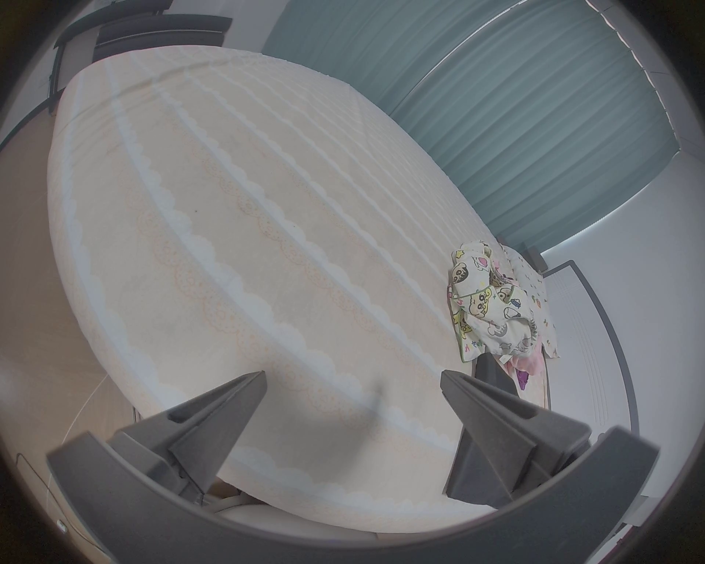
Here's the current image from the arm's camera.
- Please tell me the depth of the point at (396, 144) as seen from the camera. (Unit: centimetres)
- 57.0 centimetres
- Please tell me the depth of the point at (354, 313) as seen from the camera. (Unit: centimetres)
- 16.6 centimetres
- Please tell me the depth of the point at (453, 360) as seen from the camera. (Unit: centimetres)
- 22.8 centimetres
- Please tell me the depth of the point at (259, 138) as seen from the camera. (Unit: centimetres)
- 19.1 centimetres
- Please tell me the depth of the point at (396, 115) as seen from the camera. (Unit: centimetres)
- 114.6 centimetres
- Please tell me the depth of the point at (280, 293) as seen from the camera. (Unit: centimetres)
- 13.3 centimetres
